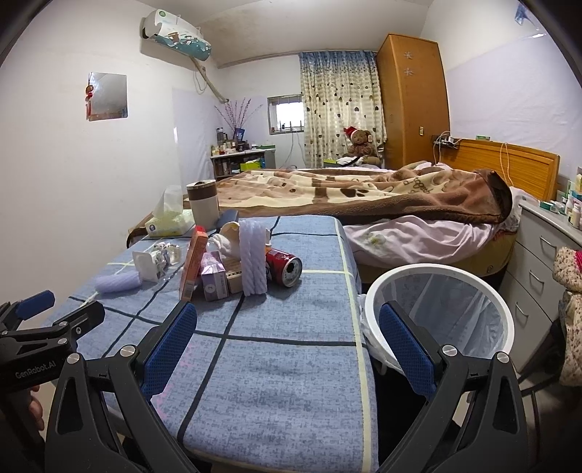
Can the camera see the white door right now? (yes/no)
no

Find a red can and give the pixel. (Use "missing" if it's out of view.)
(x=285, y=266)

